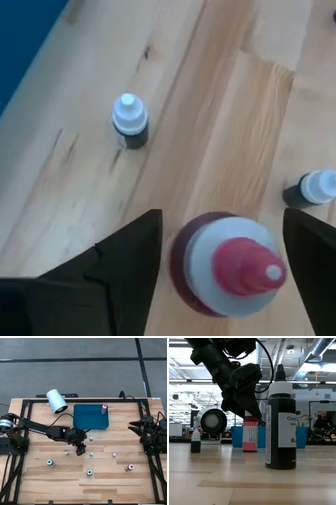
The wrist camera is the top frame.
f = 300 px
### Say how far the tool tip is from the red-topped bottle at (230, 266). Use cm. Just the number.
3.0

